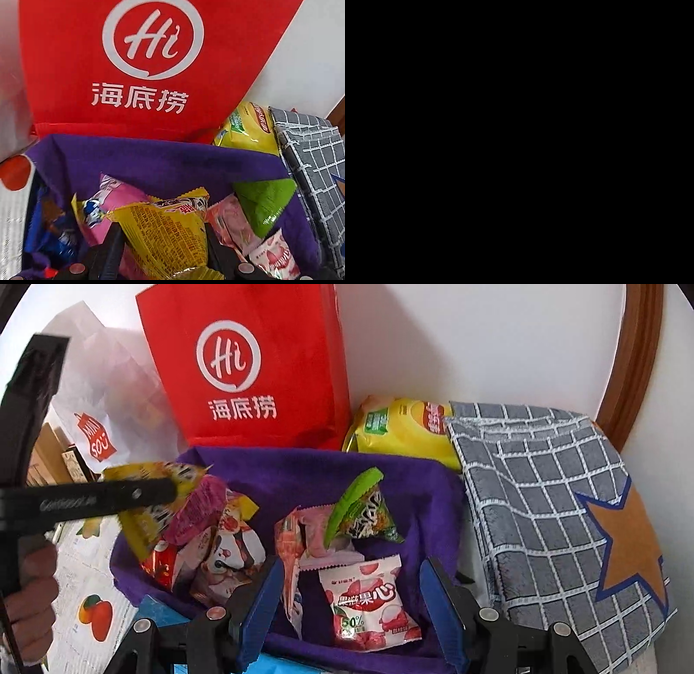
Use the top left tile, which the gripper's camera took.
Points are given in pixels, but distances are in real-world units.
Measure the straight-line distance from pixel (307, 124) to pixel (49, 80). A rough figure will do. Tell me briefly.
About 17 inches.
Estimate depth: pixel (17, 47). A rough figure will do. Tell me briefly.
Roughly 8 inches from the viewpoint.
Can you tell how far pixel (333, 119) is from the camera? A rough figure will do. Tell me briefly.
Roughly 19 inches.
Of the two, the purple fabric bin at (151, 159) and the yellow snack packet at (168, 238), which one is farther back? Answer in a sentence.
The purple fabric bin lies farther out.
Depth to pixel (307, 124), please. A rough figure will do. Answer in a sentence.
The camera is 15 inches from pixel (307, 124).
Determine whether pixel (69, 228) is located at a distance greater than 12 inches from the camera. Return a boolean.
False
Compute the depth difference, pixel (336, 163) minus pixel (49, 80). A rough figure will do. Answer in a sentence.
Pixel (336, 163) is 8 inches farther back.
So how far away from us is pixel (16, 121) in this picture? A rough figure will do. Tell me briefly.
About 8 inches from the camera.
